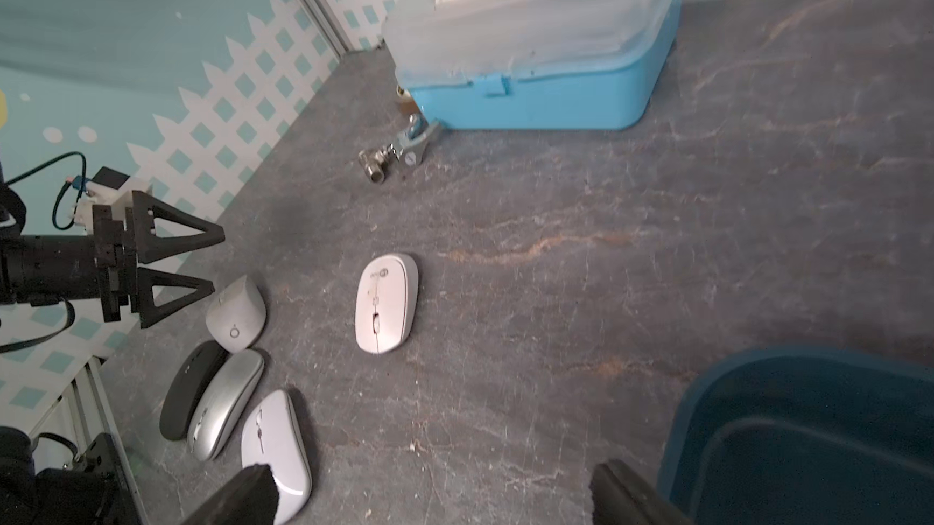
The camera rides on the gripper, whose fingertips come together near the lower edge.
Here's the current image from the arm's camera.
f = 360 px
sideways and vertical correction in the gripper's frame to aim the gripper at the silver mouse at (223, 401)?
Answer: Shift 22.0 centimeters to the left and 17.9 centimeters down.
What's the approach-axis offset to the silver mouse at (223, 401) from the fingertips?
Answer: Roughly 22.2 centimeters ahead of the tips.
